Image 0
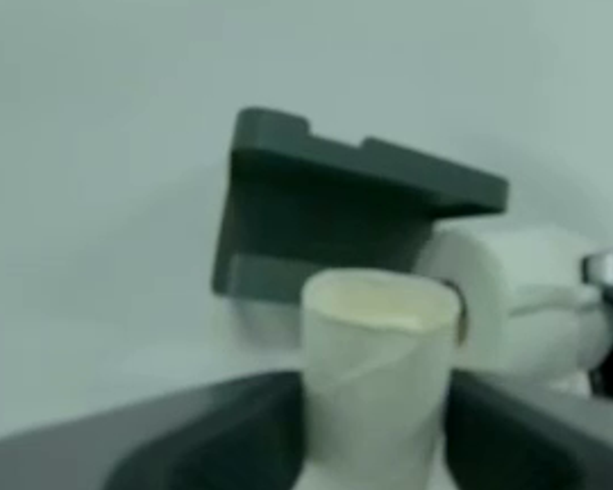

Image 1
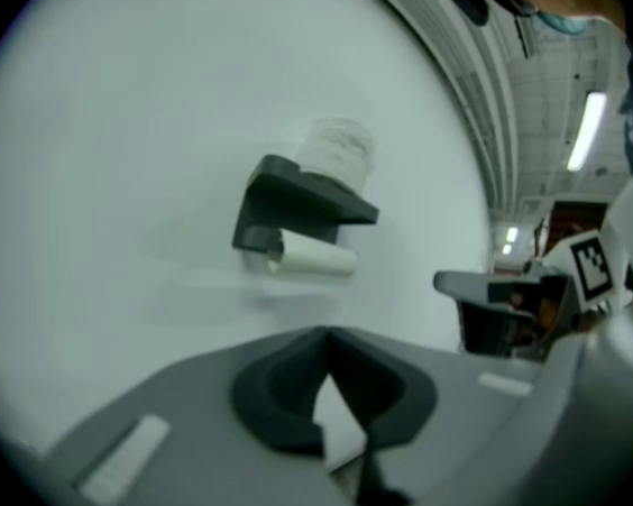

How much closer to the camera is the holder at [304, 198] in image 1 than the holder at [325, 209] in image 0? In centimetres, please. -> 5.6 cm
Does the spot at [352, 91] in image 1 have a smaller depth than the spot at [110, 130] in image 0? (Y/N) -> N
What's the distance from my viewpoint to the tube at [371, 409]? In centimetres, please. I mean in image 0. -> about 8.4 cm
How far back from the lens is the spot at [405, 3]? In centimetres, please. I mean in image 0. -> about 27.2 cm
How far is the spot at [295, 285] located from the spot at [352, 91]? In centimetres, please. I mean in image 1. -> about 43.1 cm
